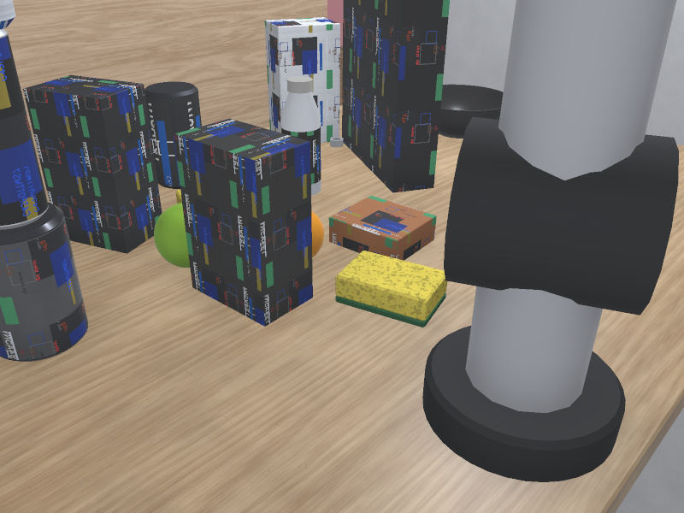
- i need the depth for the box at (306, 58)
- 0.896 meters
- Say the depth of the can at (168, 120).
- 0.755 meters
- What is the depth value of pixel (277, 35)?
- 0.870 meters
